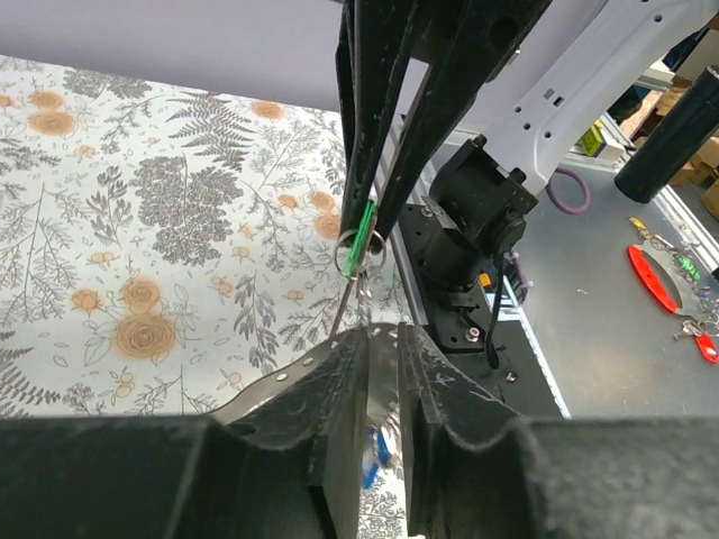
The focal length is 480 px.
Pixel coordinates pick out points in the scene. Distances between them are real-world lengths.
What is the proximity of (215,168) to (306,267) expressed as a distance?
0.530 ft

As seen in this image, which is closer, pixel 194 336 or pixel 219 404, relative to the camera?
pixel 219 404

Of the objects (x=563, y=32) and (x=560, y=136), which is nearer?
(x=560, y=136)

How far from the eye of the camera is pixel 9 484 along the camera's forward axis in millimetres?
32

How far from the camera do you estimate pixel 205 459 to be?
4.1 cm

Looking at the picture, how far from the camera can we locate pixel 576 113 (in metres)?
0.376

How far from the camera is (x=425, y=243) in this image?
0.534 metres

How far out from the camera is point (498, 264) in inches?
18.07

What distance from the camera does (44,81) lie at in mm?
553

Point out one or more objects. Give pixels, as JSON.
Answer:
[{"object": "keyring", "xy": [345, 303]}]

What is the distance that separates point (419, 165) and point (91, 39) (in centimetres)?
60.2

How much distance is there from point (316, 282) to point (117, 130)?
279mm

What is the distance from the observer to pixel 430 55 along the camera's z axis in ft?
0.432

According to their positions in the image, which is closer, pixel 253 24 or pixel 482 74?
pixel 482 74

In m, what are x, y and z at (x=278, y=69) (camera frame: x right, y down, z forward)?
(-0.107, -0.267, 0.651)

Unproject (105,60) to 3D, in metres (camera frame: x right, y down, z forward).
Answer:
(-0.308, -0.255, 0.605)

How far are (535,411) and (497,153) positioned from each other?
235 mm

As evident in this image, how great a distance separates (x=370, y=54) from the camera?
0.429 ft
